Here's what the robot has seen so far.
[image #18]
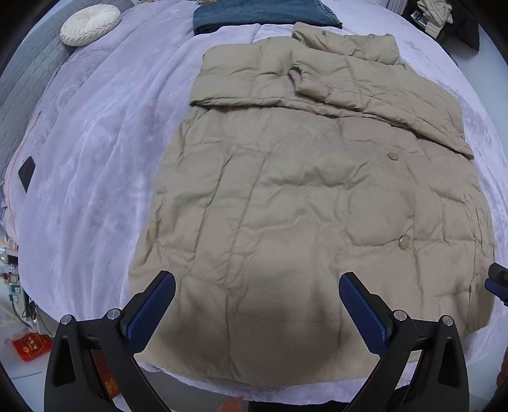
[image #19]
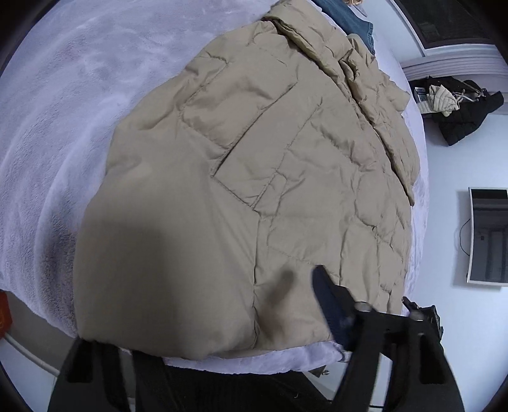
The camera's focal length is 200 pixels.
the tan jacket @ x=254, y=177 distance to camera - 6 inches
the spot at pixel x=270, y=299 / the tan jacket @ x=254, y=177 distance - 4 inches
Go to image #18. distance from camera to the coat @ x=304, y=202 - 7 inches
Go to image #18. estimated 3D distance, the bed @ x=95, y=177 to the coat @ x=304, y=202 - 12 inches
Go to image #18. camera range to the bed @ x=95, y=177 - 9 inches
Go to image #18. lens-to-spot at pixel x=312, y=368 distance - 6 inches
